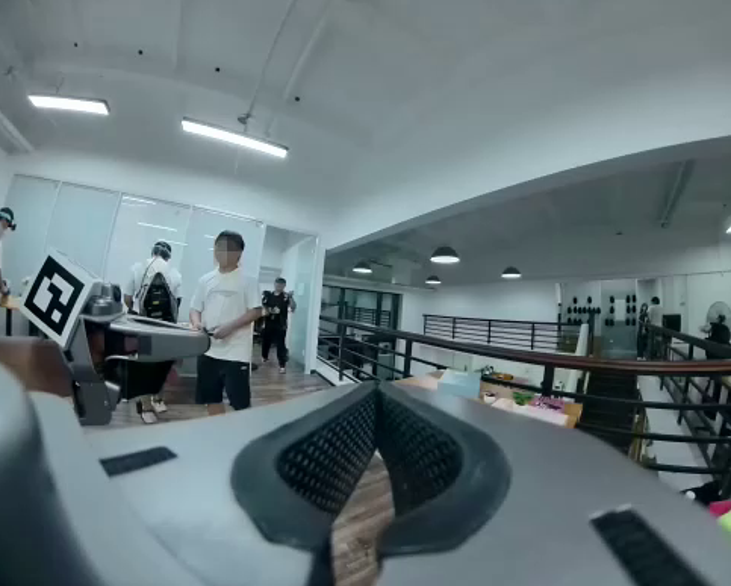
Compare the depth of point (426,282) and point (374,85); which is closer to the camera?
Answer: Point (374,85)
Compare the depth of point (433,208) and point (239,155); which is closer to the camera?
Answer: Point (433,208)
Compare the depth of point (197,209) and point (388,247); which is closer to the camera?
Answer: Point (197,209)
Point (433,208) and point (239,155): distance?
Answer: About 292 cm
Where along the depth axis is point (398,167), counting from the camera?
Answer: About 245 cm
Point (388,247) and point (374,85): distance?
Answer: About 518 cm
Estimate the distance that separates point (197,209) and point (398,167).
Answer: About 283 cm
